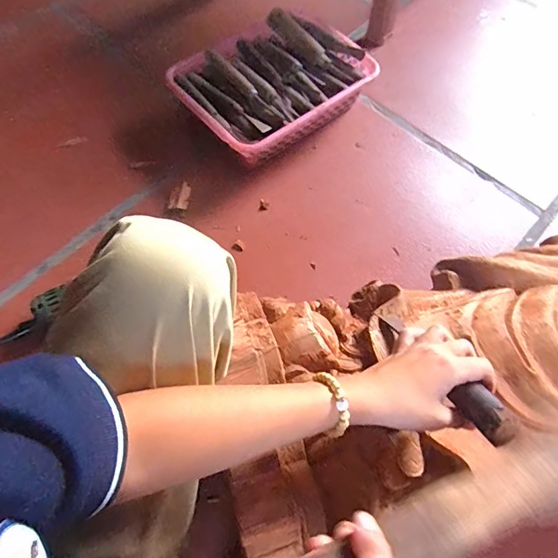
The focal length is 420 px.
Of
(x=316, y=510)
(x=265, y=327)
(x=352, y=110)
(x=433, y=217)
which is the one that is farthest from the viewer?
(x=352, y=110)

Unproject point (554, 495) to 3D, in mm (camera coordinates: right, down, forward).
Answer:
(172, 135, 270)

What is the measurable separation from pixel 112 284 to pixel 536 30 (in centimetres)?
118.9

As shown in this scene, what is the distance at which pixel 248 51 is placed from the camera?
2.351 feet

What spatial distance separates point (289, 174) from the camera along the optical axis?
73.4cm

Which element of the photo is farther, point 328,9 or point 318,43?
point 328,9

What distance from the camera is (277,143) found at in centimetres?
68.7

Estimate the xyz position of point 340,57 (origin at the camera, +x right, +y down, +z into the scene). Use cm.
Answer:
(11.1, -40.4, 76.7)

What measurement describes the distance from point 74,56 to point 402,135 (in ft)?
2.243

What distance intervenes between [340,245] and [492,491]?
0.451 meters

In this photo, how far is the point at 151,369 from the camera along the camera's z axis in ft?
0.881

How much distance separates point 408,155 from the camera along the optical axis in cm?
76.1

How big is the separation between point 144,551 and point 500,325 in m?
0.372

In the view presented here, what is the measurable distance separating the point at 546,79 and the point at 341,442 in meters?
0.963

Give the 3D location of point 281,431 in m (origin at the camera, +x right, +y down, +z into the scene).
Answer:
(0.001, 0.100, 0.282)

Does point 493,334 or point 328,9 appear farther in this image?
point 328,9

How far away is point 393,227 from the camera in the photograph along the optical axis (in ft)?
2.294

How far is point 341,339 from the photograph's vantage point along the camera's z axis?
0.416 meters

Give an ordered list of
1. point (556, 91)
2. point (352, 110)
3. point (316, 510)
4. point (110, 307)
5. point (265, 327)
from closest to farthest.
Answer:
point (110, 307)
point (316, 510)
point (265, 327)
point (352, 110)
point (556, 91)

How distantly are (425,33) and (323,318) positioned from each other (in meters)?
0.817

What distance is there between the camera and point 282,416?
0.279 meters

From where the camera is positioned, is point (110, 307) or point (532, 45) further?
point (532, 45)

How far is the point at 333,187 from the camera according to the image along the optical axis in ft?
2.370
